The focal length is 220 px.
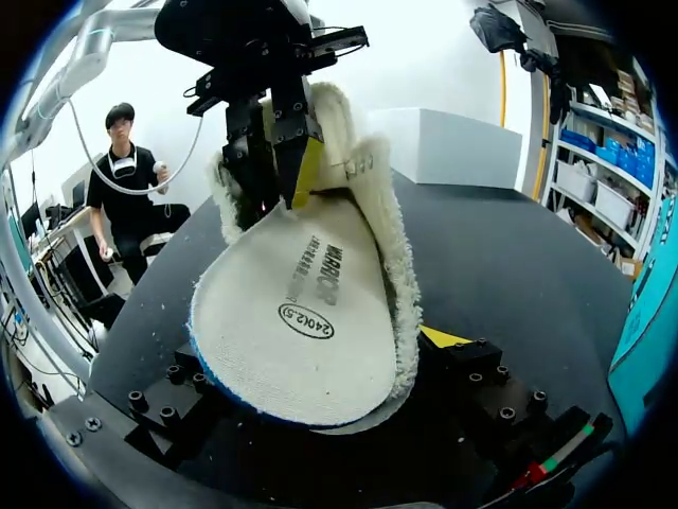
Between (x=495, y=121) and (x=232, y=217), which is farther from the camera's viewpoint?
(x=495, y=121)

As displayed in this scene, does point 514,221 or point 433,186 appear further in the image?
point 433,186

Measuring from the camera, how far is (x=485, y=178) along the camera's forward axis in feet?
1.276

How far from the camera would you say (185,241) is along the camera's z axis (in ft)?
0.744

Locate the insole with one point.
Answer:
(308, 319)

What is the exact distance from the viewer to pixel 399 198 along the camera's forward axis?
0.315 m

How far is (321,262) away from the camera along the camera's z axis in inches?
3.93

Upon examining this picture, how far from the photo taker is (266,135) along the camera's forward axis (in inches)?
5.12

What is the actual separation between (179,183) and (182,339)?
1.756 metres

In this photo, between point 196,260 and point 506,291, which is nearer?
point 506,291

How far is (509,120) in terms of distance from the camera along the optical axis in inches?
39.42

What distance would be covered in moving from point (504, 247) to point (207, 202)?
1.500 feet

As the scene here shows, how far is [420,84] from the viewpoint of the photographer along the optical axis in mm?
1198

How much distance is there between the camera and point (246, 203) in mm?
122

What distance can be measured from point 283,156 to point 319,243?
5.3cm

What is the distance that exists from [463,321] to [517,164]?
48.4 cm

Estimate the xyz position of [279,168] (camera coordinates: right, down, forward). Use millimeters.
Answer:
(-34, -46, 114)

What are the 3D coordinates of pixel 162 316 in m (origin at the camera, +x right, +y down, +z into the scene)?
(-0.138, 0.050, 0.129)
